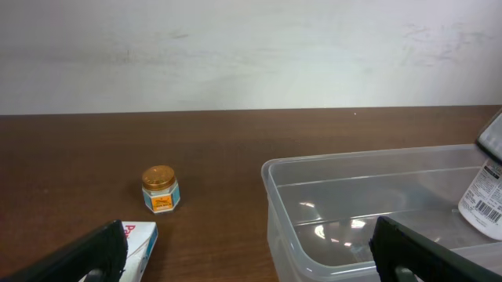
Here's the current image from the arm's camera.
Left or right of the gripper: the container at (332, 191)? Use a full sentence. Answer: Horizontally, the container at (332, 191) is offset from the gripper to the right.
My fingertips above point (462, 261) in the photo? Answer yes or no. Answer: Yes.
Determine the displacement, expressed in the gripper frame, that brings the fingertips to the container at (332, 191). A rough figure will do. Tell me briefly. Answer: Go 0.09m to the right, 0.11m down and 0.17m forward.
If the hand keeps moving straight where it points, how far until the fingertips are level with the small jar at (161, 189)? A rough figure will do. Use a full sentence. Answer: In the gripper's forward direction, the gap from the tips to the small jar at (161, 189) measures 0.18m.
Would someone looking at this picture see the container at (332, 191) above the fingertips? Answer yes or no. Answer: Yes.
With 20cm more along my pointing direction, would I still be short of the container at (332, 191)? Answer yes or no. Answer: no
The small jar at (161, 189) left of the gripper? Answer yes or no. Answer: yes
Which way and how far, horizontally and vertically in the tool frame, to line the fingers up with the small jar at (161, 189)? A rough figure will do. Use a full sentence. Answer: It's 0.11m to the left and 0.11m down in the gripper's frame.
